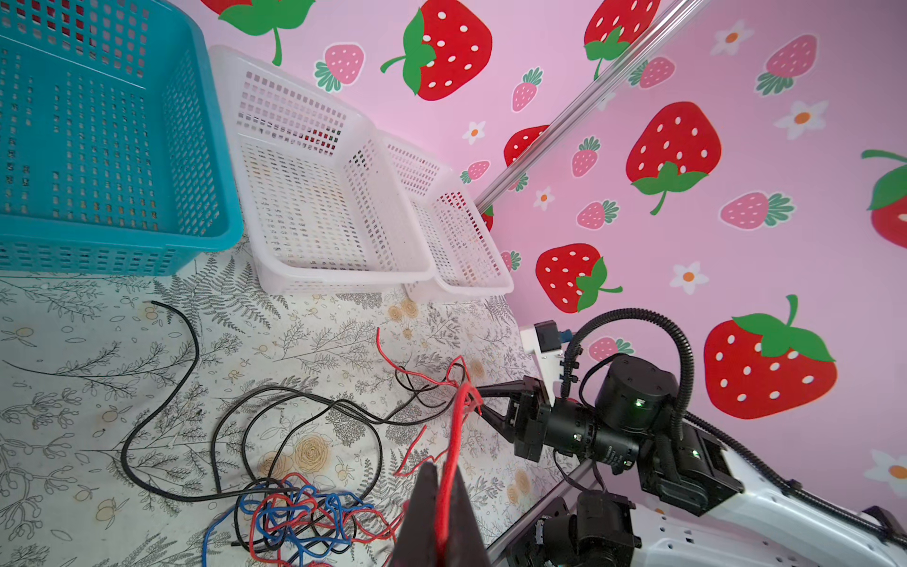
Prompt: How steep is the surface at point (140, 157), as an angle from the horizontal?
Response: 1°

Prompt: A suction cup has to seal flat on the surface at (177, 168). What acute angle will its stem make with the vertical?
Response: 76°

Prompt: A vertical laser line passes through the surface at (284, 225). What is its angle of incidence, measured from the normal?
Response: 2°

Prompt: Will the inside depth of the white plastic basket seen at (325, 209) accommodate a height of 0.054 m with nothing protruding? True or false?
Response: True

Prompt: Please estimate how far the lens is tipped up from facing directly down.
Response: 59°

